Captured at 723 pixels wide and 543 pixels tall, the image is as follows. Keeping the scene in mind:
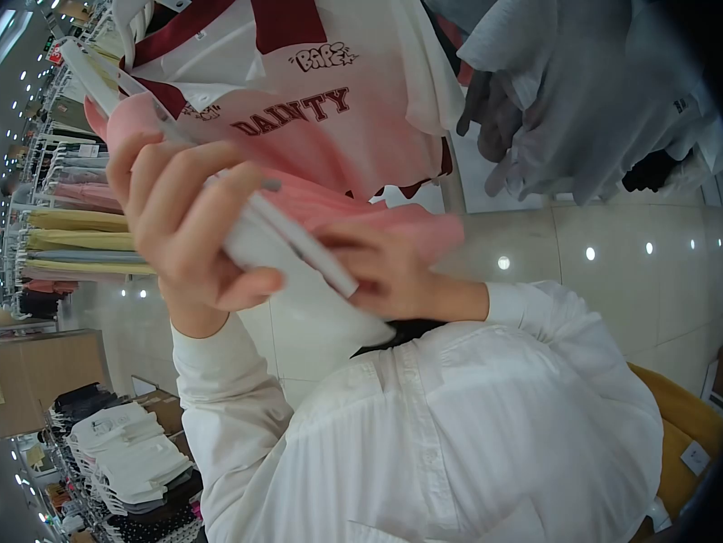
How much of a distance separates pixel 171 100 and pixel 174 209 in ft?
0.771

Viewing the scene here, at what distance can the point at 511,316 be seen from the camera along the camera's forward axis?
10.72 inches

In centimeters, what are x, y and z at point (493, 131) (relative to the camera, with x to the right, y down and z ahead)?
(27.0, -27.8, 45.9)

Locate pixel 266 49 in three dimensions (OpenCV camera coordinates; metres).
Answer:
(-0.080, -0.210, 0.187)

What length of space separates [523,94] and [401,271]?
248 millimetres

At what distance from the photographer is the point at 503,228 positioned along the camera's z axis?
1371mm

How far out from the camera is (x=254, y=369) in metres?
0.290

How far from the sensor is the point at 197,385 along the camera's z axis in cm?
22.8

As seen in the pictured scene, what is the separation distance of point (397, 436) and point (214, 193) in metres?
0.195

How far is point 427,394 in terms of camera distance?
21.7 centimetres

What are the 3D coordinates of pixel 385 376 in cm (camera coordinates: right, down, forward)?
(2.3, 9.3, 23.5)

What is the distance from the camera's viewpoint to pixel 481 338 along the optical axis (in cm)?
21.9

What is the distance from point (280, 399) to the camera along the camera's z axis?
0.314m

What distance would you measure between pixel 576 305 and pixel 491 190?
0.457 metres

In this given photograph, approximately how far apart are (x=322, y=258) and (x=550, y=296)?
27.1 centimetres

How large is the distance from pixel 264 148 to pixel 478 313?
0.406m

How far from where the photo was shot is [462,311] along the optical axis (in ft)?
0.905

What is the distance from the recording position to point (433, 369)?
0.219 metres
